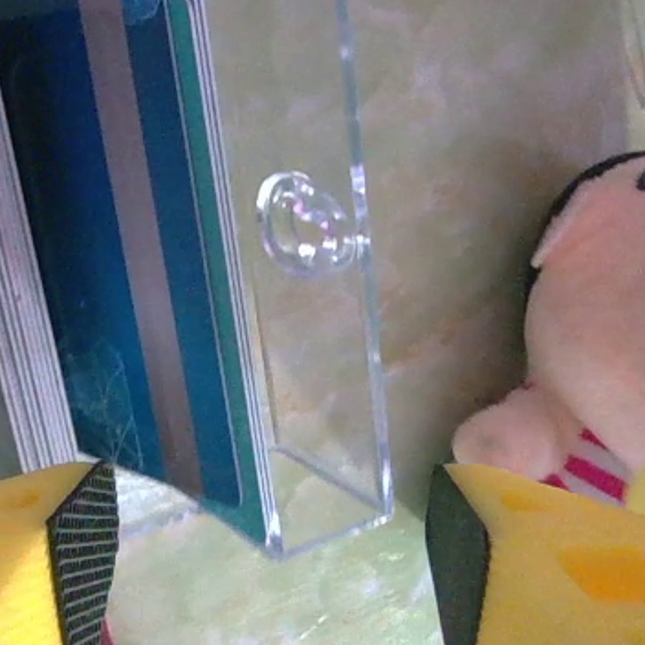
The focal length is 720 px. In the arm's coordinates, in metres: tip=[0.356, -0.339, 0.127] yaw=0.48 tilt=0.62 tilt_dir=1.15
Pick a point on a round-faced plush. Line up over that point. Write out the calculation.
Round-faced plush: pixel (618, 365)
Where the gripper would land: (210, 403)
Error right in the picture ≈ 0.140 m
Error up in the picture ≈ -0.025 m (measured parallel to the ground, though from here the point appears above the landing spot)
Picture right, in the arm's axes = (cos(yaw), sin(yaw)) = (cos(0.48), sin(0.48)) = (0.887, 0.462)
Picture up, in the arm's axes = (-sin(yaw), cos(yaw)) = (-0.462, 0.887)
Move = error right × picture right + error up × picture up = 0.140 × (0.887, 0.462) + (-0.025) × (-0.462, 0.887) = (0.136, 0.043) m
Target = tip + move = (0.356, -0.339) + (0.136, 0.043) = (0.492, -0.296) m
Distance to move = √(0.136² + 0.043²) = 0.143 m
Already lined up (within 0.02 m)? 0.143 ≥ 0.02, so no
